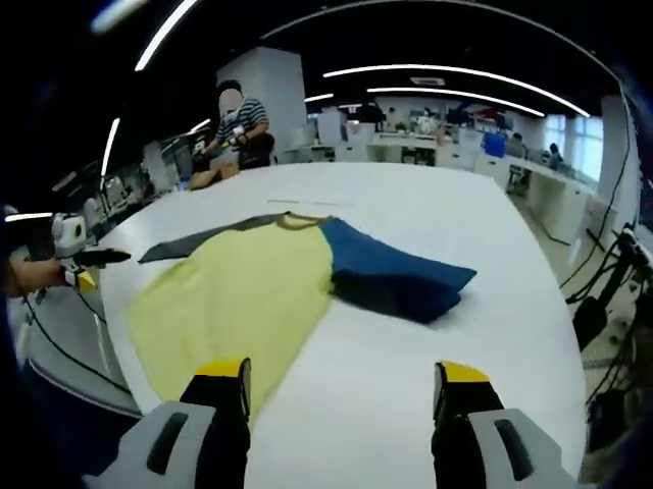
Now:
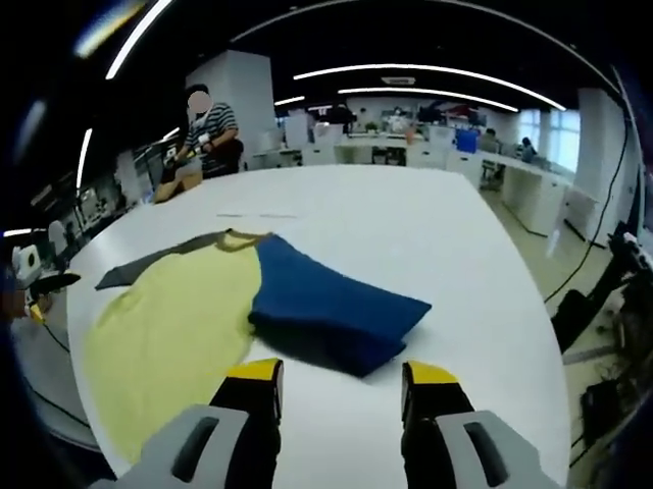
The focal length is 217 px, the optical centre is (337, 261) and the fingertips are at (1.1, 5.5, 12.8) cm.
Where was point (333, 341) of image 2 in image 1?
[402, 297]
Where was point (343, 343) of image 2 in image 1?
[411, 298]
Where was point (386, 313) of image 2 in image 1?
[441, 276]
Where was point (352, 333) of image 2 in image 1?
[419, 288]
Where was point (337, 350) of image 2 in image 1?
[406, 304]
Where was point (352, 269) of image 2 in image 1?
[406, 247]
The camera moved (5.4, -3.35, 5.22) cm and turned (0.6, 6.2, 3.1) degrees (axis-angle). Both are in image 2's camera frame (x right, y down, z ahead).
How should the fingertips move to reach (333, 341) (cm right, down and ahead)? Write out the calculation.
Same point in image 1: (402, 297)
Lens distortion: too large to triangulate
Estimated depth ≈ 18.4 cm
Right of the camera ≈ -0.4 cm
Down from the camera ≈ 7.2 cm
From the fingertips = (right, down, depth) − fingertips = (-0.4, 7.2, 18.4) − (1.1, 5.5, 12.8) = (-1.5, 1.7, 5.6) cm
Between the fingers? no
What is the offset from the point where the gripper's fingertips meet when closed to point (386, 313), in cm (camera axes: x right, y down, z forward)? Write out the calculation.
Same point in image 1: (441, 276)
Lens distortion: small
Corrected for the turn = (441, 276) rotated by (-0.6, -6.2, -3.1) degrees = (414, 273)
Shift in y = 273 − 313 = -40 px
Pixels from centre = 273 − 261 = 12 px
Depth = (focal length × move down − pixels from centre × move ahead) ÷ shift = (217 × (-3.35) − 12 × 5.22) ÷ (-40) = (-726.95 − 62.64) ÷ (-40) = -789.59 ÷ (-40) = 19.7 cm
Right of the camera ≈ 4.6 cm
Down from the camera ≈ 4.9 cm
From the fingertips = (right, down, depth) − fingertips = (4.6, 4.9, 19.7) − (1.1, 5.5, 12.8) = (3.5, -0.6, 6.9) cm
Between the fingers? no
